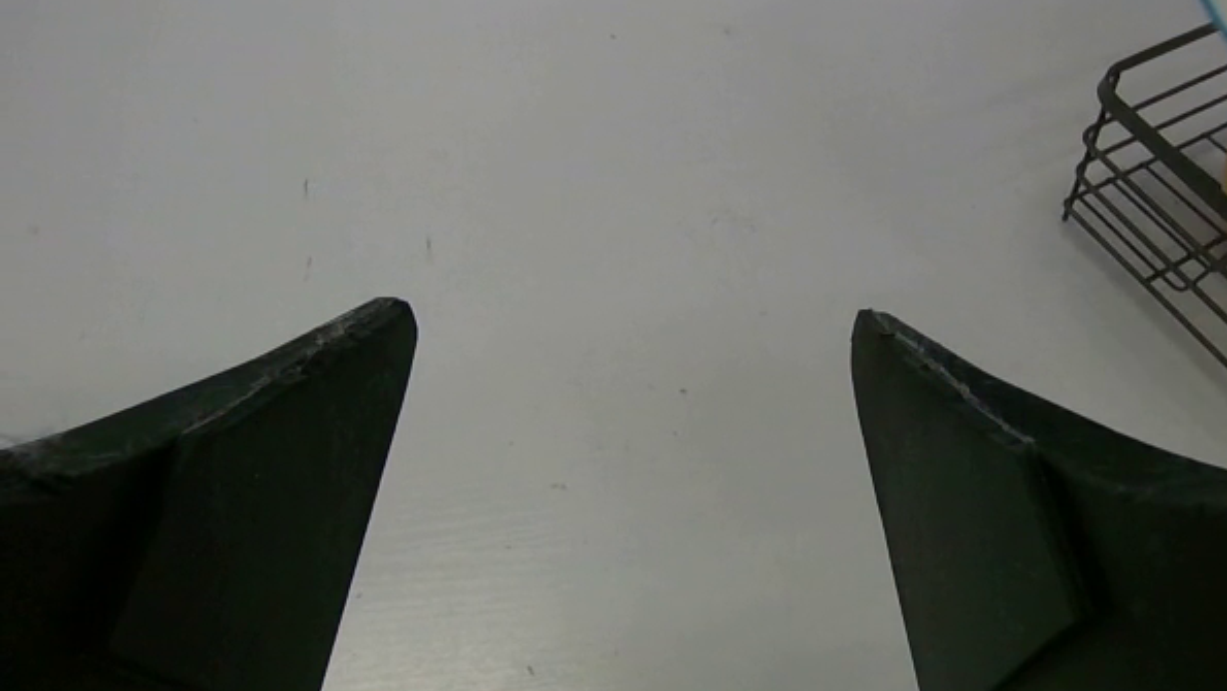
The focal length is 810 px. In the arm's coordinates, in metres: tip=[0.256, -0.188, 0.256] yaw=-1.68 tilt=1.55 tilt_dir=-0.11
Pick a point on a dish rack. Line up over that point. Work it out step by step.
Dish rack: at (1199, 248)
Where the gripper would land: (584, 627)
Gap right in the image ≈ 0.321 m
Gap up in the image ≈ 0.189 m
Image right, in the arm's axes = (cos(yaw), sin(yaw)) = (cos(-1.68), sin(-1.68)) = (-0.109, -0.994)
Image up, in the arm's axes = (-sin(yaw), cos(yaw)) = (0.994, -0.109)
Move = gap right × image right + gap up × image up = 0.321 × (-0.109, -0.994) + 0.189 × (0.994, -0.109) = (0.153, -0.340) m
New position = tip + move = (0.256, -0.188) + (0.153, -0.340) = (0.409, -0.528) m
Distance to move = √(0.153² + (-0.340)²) = 0.373 m
Already lined up (within 0.02 m)? 0.373 ≥ 0.02, so no
